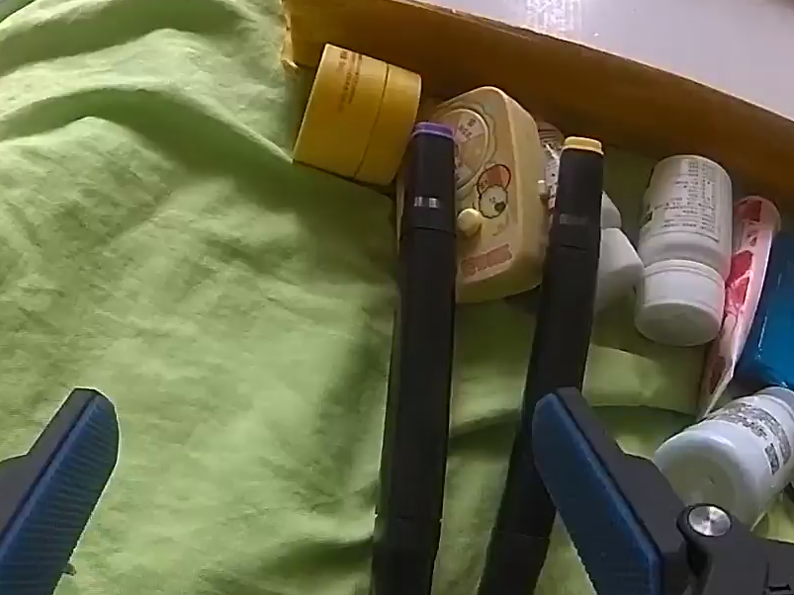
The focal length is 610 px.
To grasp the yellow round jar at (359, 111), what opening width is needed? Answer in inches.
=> 1.2 in
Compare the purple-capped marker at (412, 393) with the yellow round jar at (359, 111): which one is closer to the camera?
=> the purple-capped marker
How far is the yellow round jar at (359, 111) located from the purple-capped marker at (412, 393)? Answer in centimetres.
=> 8.4 cm
